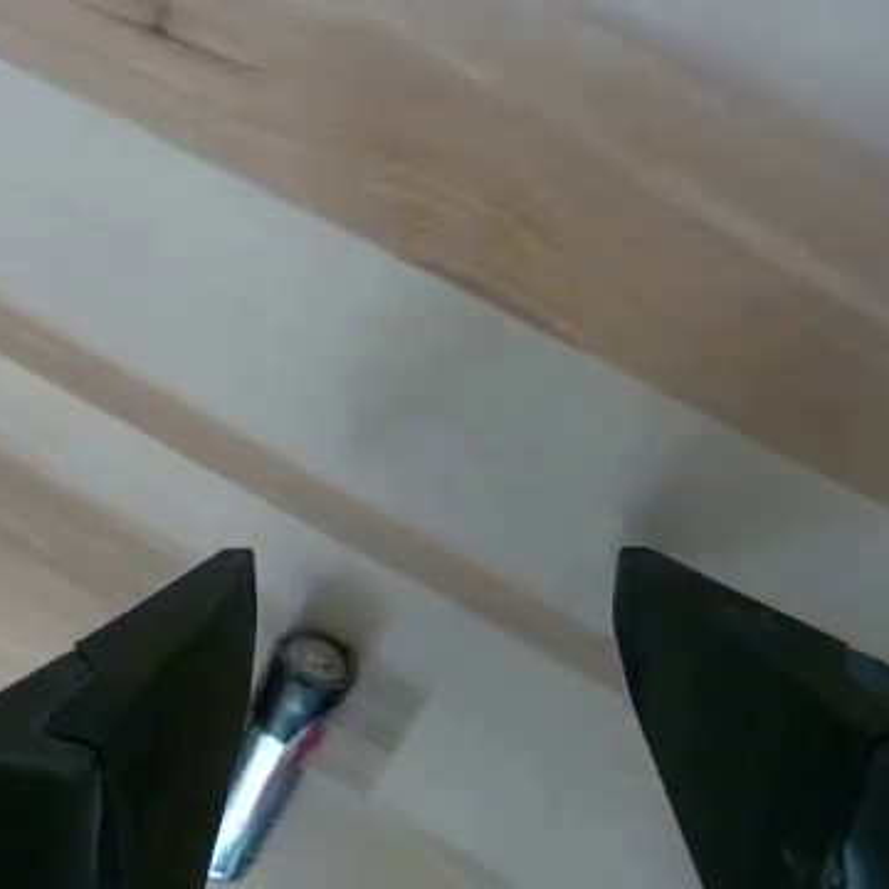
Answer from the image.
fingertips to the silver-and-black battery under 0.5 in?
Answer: No
